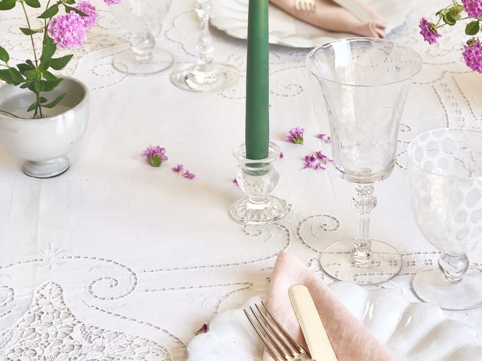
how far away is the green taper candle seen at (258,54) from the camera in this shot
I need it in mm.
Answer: ~1009 millimeters
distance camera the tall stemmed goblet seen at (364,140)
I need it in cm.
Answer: ~98.0 centimeters
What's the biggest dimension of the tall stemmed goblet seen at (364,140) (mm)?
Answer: ~216 millimeters
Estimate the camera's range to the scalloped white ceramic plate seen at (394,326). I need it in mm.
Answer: ~931 millimeters
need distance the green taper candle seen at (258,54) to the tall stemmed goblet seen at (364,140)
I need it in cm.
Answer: ~12.3 centimeters
